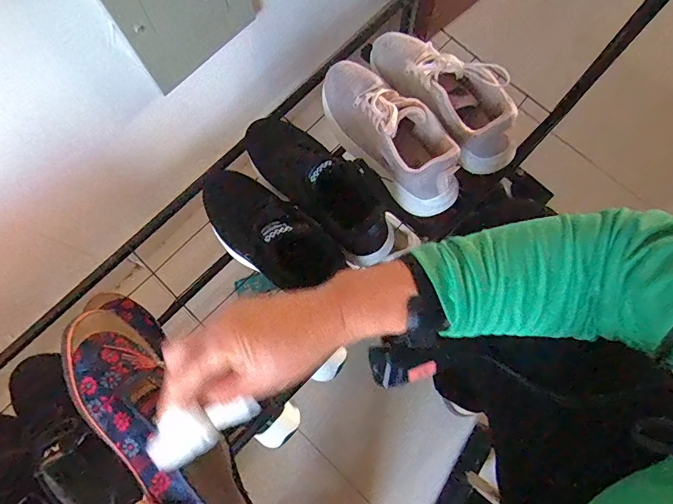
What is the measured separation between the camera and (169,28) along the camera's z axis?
524mm

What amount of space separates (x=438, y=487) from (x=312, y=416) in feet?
0.82

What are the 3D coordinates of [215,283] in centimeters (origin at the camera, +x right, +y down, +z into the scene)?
(-23.5, 6.1, 84.5)

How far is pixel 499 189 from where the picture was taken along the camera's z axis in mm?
766

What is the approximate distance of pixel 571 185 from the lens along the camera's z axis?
103.6 cm

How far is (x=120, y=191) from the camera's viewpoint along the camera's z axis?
0.73 m

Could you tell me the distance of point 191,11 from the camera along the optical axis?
0.53 metres

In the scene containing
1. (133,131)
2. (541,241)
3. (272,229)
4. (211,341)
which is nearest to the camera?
(211,341)

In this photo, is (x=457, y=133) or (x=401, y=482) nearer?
(x=457, y=133)

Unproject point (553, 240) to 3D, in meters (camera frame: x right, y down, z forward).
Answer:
(0.160, -0.009, 0.323)

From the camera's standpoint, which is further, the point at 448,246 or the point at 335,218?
the point at 335,218

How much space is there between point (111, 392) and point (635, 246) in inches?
15.86

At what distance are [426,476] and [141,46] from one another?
0.78m

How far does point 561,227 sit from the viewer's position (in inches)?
12.90

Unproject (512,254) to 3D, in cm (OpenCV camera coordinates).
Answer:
(13.0, 0.2, 32.3)

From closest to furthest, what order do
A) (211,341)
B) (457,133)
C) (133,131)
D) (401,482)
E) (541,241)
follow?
(211,341), (541,241), (457,133), (133,131), (401,482)

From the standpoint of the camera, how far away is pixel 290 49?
2.647 ft

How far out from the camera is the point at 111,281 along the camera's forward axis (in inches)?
33.85

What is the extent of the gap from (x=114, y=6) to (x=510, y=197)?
647mm

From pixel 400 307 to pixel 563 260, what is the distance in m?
0.12

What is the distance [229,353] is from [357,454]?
1.924 ft

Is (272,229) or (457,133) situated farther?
(457,133)

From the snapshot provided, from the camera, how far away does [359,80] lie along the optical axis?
0.59 meters
